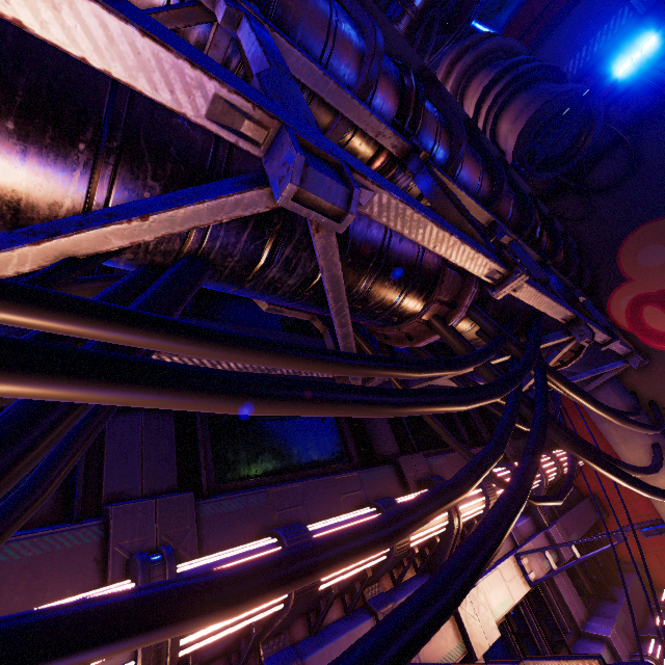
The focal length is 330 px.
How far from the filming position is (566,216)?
12.6 metres

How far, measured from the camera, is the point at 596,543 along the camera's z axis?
1073cm

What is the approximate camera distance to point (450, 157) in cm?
507

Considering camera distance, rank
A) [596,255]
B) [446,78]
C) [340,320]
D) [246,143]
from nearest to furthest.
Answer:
1. [246,143]
2. [340,320]
3. [596,255]
4. [446,78]

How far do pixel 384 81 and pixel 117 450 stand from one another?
5863 millimetres

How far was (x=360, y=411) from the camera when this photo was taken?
1.34m

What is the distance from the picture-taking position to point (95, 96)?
1497 millimetres

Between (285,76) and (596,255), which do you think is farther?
(596,255)

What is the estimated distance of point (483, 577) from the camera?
654cm

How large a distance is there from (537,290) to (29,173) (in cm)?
425

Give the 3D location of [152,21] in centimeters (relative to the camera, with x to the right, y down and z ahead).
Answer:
(-66, -113, 121)

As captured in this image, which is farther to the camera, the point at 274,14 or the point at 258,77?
the point at 274,14

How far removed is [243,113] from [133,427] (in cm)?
462

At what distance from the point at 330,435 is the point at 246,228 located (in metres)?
5.88

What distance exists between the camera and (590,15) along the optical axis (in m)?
14.3

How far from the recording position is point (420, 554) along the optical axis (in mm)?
6445

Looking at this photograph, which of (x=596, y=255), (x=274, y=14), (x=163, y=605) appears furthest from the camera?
(x=596, y=255)

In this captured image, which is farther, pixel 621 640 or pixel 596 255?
pixel 596 255

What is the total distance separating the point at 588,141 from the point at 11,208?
13883 millimetres

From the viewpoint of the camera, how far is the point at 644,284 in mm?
10695

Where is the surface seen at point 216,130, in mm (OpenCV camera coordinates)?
(-499, -871, 1433)

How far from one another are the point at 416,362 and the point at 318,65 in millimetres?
3067

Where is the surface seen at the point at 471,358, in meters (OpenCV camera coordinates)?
(1.17, 0.22, 2.81)
